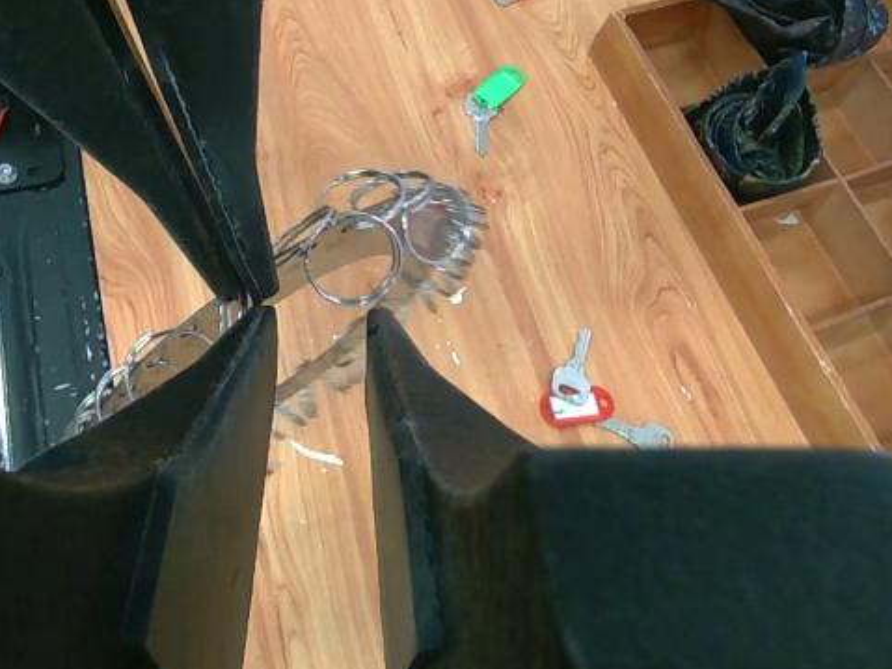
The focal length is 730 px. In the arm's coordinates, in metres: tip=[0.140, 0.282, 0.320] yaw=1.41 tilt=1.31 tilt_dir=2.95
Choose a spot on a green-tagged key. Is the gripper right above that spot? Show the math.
Green-tagged key: pixel (507, 81)
Going straight down, the gripper lands at: (288, 486)
Offset right in the image ≈ 0.155 m
Offset up in the image ≈ 0.292 m
Image right, in the arm's axes = (cos(yaw), sin(yaw)) = (cos(1.41), sin(1.41)) = (0.160, 0.987)
Image up, in the arm's axes = (-sin(yaw), cos(yaw)) = (-0.987, 0.160)
Move = offset right × image right + offset up × image up = 0.155 × (0.160, 0.987) + 0.292 × (-0.987, 0.160) = (-0.263, 0.200) m
Target = tip + move = (0.140, 0.282) + (-0.263, 0.200) = (-0.123, 0.482) m
Distance to move = √((-0.263)² + 0.200²) = 0.330 m
Lined up (within 0.02 m)? 0.330 ≥ 0.02, so no
